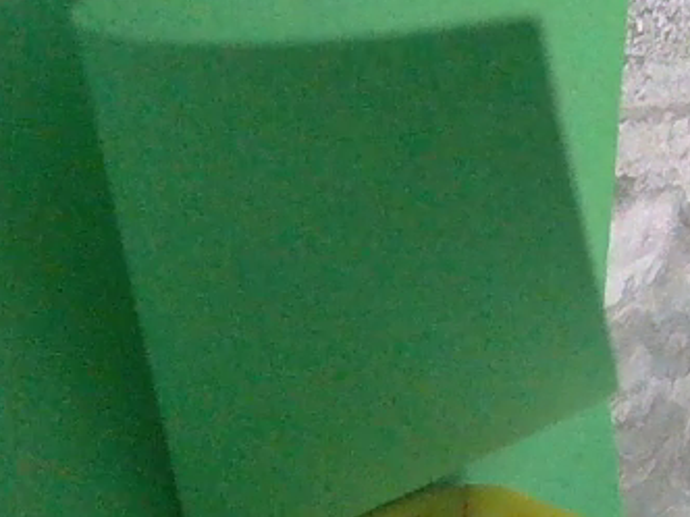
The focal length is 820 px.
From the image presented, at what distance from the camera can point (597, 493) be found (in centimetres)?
11.2

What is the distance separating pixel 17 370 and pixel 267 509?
26 millimetres

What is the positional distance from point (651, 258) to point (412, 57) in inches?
2.58

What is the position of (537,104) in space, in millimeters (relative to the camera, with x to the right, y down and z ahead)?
(19, -15, 80)

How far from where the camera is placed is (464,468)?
8.7 centimetres

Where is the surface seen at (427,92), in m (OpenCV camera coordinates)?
(0.007, -0.014, 0.069)

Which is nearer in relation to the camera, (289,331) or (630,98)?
(289,331)

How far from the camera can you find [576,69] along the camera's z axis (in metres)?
0.084

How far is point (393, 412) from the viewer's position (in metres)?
0.076

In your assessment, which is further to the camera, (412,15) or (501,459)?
(501,459)

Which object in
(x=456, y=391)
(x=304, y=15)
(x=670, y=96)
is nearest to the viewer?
(x=304, y=15)

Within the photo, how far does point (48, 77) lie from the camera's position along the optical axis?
0.050 meters

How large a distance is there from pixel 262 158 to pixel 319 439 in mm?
25

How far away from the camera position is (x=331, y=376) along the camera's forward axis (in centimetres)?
6.9

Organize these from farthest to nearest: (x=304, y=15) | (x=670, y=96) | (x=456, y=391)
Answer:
(x=670, y=96) > (x=456, y=391) > (x=304, y=15)

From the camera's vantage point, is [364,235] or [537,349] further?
[537,349]

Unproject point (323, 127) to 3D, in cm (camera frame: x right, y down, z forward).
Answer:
(-0.2, -1.0, 6.3)

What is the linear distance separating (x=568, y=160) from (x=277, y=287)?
0.128 feet

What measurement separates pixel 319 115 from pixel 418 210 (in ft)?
0.046

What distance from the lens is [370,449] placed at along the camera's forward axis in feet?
0.248

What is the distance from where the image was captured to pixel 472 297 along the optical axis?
0.079m

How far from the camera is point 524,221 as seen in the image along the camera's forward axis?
8.2cm
